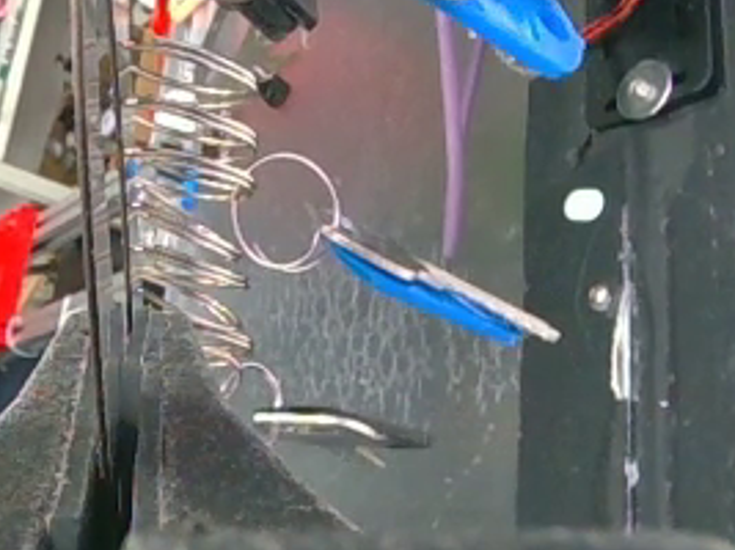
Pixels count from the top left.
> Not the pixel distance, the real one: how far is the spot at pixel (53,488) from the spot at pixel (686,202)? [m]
approx 0.458 meters
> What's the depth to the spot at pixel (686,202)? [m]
0.506 meters from the camera.
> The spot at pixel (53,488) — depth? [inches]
It's roughly 3.2 inches from the lens.
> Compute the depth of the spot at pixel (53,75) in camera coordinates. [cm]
Looks like 234.9 centimeters.
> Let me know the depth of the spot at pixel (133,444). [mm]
The spot at pixel (133,444) sits about 93 millimeters away.
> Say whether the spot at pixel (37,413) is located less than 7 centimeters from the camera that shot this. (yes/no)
no
